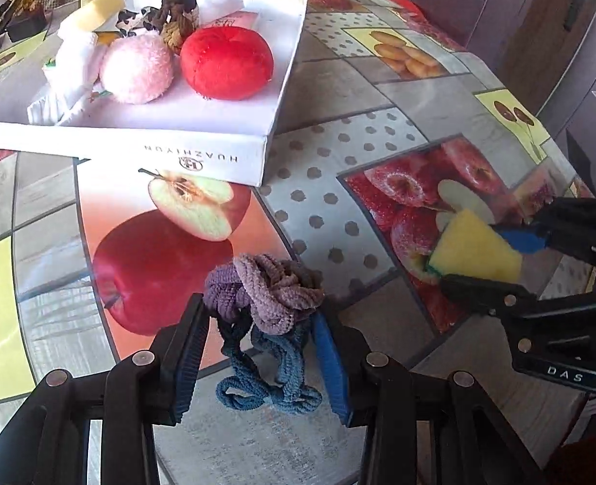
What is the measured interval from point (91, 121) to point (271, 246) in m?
0.167

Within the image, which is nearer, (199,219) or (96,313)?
(96,313)

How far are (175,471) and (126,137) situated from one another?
17.0 cm

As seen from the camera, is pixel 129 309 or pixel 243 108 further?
pixel 243 108

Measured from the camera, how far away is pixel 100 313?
0.124 meters

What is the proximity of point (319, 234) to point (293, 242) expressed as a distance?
15 mm

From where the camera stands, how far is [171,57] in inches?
6.90

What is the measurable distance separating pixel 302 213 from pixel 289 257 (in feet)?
0.096

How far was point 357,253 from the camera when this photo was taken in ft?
0.554

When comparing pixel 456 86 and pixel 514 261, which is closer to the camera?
pixel 514 261

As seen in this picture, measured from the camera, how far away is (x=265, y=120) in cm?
19.7

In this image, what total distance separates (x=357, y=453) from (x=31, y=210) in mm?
238

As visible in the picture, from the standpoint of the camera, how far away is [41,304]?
115mm

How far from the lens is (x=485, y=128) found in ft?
0.874

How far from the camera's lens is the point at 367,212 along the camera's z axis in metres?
0.182

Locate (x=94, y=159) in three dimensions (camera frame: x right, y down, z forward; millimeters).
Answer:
(-134, -55, 160)

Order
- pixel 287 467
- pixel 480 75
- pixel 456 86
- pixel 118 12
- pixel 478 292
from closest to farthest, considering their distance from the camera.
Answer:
pixel 287 467, pixel 478 292, pixel 118 12, pixel 456 86, pixel 480 75

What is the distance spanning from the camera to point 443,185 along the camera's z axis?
0.208m

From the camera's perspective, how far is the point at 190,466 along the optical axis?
4.05 inches

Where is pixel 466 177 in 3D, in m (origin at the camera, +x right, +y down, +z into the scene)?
(0.143, -0.052, 0.219)

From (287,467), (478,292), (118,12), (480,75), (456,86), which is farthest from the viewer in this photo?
(480,75)

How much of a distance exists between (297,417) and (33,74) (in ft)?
1.149

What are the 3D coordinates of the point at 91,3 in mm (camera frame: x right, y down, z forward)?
(-167, -205, 145)
